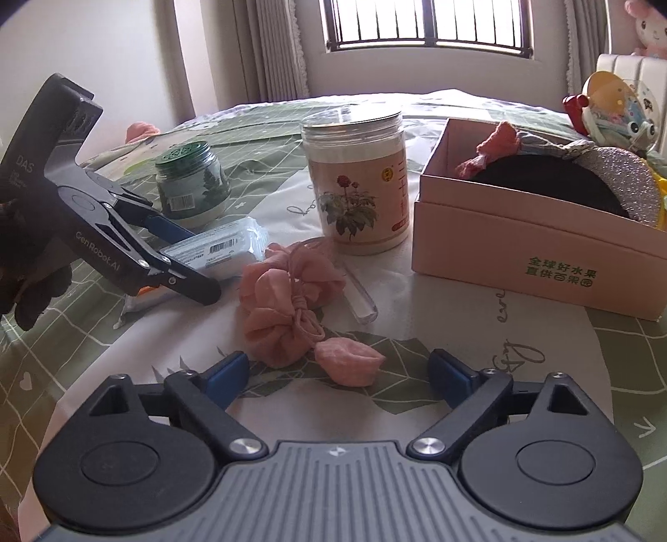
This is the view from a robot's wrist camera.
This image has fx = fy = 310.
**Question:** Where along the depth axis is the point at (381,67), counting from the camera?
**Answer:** About 167.8 cm.

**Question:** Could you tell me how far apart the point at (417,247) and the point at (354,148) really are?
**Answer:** About 7.4 cm.

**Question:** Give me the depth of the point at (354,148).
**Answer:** About 18.3 cm.

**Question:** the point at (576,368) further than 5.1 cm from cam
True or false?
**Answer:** True.

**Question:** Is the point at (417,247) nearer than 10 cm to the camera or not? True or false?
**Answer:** False.

